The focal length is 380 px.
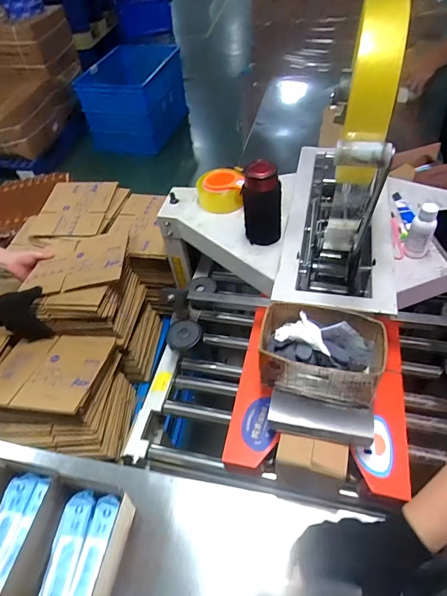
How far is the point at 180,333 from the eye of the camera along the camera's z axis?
0.825m

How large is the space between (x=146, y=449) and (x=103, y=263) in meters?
0.507

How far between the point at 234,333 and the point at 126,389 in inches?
13.57

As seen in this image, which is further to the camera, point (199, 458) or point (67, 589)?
point (199, 458)

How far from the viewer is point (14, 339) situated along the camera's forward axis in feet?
3.236

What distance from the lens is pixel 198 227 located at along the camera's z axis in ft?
2.938

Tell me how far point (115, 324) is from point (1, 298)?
27.0 centimetres

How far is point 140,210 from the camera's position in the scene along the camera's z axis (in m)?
1.231

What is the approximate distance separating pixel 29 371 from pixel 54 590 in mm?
504

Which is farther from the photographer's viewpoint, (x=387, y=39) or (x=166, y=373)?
(x=166, y=373)

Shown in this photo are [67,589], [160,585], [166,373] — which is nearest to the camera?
[67,589]

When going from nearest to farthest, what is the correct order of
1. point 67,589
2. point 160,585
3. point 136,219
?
point 67,589 → point 160,585 → point 136,219

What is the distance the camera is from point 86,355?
3.073 ft

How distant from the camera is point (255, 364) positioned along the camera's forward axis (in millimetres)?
770

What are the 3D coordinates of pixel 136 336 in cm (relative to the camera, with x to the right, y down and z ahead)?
(-24.7, 11.1, 108.7)

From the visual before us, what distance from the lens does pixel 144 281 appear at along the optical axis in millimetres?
1188

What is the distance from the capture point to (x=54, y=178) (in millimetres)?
2034

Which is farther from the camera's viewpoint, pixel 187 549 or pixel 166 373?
pixel 166 373

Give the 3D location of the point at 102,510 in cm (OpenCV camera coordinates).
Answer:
(-18.1, 31.8, 57.2)

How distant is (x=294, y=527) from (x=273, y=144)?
157.1 centimetres

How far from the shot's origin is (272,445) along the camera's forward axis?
670 millimetres

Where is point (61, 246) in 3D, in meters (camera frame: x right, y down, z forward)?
(-0.482, -0.153, 1.137)

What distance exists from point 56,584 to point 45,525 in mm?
90
